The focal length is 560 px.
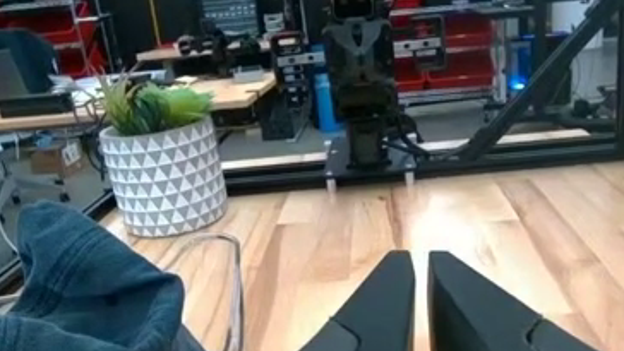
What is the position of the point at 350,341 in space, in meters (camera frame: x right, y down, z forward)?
(0.005, 0.021, 0.068)

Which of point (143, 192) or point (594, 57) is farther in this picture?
point (594, 57)

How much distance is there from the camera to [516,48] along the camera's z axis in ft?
13.385

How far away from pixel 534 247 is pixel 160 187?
422 mm

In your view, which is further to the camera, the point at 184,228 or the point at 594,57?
the point at 594,57

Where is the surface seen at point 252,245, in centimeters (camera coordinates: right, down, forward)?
(-6.4, 7.9, 62.9)

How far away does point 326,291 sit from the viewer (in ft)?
1.650

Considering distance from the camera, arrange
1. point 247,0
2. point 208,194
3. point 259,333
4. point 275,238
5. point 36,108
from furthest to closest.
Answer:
point 247,0, point 36,108, point 208,194, point 275,238, point 259,333

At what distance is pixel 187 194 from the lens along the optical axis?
2.232 feet

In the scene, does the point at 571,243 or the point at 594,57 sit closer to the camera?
the point at 571,243

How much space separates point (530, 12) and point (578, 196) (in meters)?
3.533

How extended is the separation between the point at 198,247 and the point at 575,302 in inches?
15.91

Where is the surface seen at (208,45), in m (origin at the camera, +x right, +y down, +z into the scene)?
(-0.502, -0.641, 2.817)

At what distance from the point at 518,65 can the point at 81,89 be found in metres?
3.060

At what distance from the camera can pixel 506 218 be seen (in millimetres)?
603

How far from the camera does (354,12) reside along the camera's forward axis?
1.944ft

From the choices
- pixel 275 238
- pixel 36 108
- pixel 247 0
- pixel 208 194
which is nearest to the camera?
pixel 275 238

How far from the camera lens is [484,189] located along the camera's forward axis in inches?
27.62

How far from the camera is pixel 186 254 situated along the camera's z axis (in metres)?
0.628

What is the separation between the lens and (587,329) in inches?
15.47

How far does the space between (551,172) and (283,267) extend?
408 mm

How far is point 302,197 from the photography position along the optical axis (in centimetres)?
76.2

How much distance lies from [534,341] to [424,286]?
1.382 ft
